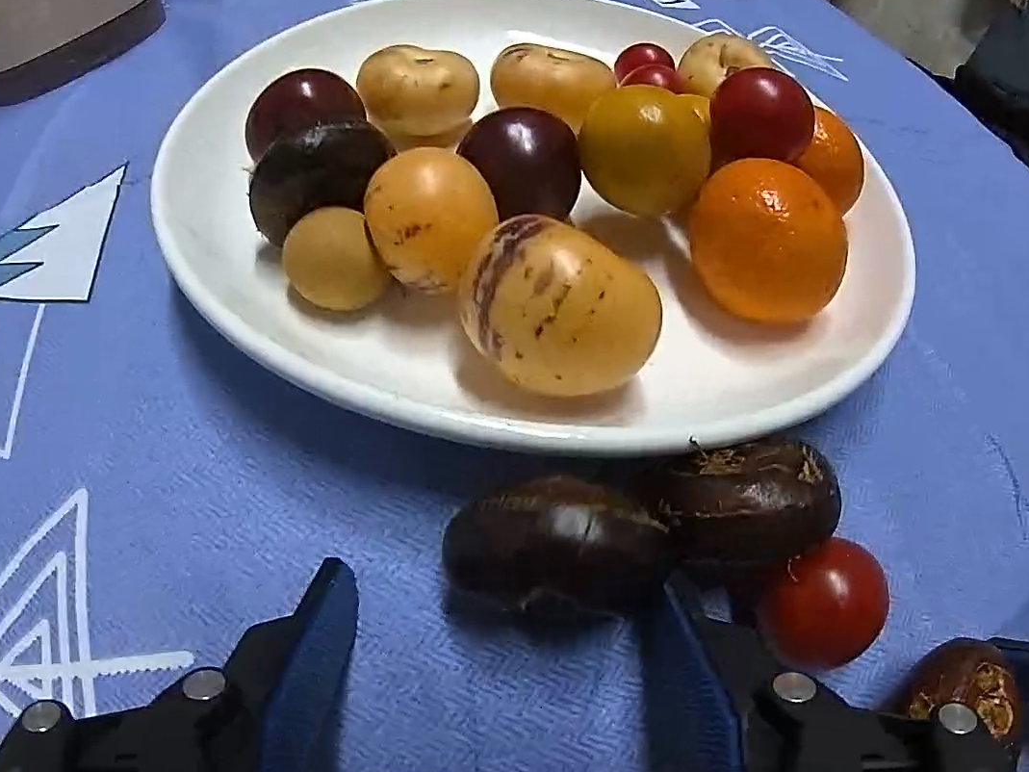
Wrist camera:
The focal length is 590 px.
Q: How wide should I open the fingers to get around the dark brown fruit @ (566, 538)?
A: Probably around 0.8 inches.
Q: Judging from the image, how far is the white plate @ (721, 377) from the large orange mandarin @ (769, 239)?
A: 1.6 inches or so.
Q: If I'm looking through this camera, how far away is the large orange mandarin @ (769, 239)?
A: The camera is 5.3 inches from the large orange mandarin @ (769, 239).
